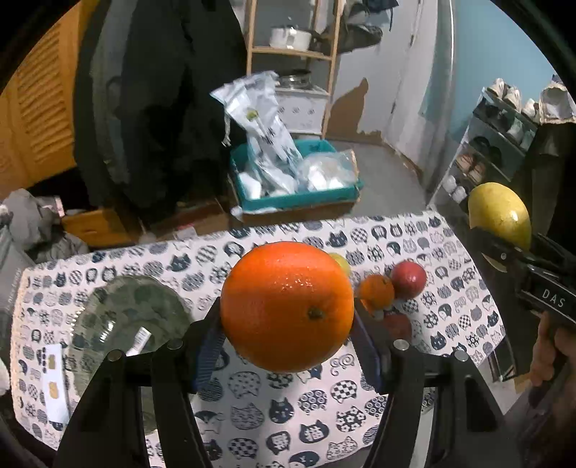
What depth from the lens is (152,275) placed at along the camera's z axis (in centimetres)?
33.7

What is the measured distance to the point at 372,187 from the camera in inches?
49.69

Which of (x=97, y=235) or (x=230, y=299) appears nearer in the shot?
(x=230, y=299)

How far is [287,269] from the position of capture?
8.9 cm

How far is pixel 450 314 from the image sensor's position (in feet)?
1.136

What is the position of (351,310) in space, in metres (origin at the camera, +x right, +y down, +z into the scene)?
(0.028, 0.029, 0.090)

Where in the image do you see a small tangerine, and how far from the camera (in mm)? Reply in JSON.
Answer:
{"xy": [376, 292], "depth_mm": 324}

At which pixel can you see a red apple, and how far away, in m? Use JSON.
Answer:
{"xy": [408, 280], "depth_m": 0.331}

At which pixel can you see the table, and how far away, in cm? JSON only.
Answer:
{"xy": [251, 403], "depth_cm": 22.1}

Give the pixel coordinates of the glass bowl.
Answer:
(119, 324)

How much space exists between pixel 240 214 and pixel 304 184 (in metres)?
0.192

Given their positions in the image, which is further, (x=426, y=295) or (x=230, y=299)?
(x=426, y=295)

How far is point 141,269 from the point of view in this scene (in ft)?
1.097

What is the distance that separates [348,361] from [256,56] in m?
1.068

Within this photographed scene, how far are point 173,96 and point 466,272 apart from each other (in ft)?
2.613

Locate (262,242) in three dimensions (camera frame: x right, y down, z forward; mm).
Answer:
(-42, -1, 396)

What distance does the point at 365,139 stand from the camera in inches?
66.63

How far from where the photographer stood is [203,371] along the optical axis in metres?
0.067

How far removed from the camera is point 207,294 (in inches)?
12.52

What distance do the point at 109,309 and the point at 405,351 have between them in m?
0.426
